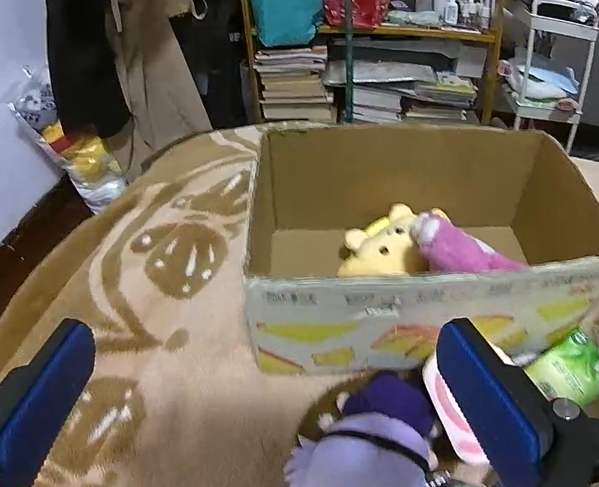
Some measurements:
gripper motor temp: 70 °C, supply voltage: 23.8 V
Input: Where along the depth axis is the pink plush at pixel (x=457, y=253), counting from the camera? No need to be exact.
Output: Estimated at 25 cm.
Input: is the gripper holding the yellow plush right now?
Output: No, it's not in the gripper.
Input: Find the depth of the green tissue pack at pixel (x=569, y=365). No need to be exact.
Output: I'd say 23 cm.
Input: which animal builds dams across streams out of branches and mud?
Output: Beavers build dams across streams out of branches and mud.
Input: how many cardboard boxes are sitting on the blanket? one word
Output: One
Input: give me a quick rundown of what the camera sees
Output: An open cardboard box with a yellow plush and a pink plush in it sits on a tan and brown patterned blanket. A purple plush, a pink and white item and a green packet lie in front of it, between the blue gripper fingers. Behind are shelves full of books and papers, with clothes hanging on the left.
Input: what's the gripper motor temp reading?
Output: The gripper motor temperature is 70 °C.
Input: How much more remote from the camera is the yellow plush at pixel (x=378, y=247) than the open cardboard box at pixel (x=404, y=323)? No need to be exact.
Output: 7 cm more distance.
